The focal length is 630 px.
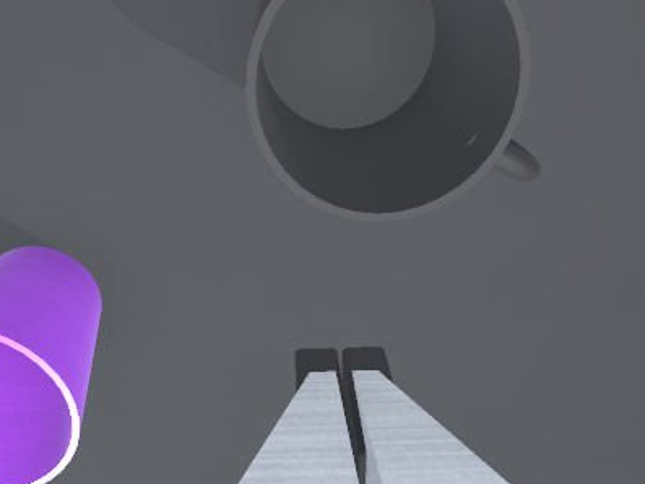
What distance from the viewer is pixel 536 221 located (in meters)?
0.347

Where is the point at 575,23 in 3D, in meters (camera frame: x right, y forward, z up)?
(0.116, 0.306, 0.100)

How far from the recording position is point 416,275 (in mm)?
355

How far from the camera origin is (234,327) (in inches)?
14.16

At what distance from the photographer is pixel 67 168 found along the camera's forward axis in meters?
0.314

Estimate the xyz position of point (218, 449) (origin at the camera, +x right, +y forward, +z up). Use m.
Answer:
(-0.067, 0.396, -0.133)

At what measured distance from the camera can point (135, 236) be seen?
0.332 metres

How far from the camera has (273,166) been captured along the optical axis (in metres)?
0.204

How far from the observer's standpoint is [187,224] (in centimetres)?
33.2

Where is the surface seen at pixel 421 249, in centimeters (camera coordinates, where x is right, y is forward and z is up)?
(5.3, 34.8, -0.4)

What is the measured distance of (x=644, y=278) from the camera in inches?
14.44

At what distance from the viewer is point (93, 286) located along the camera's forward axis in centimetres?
33.4
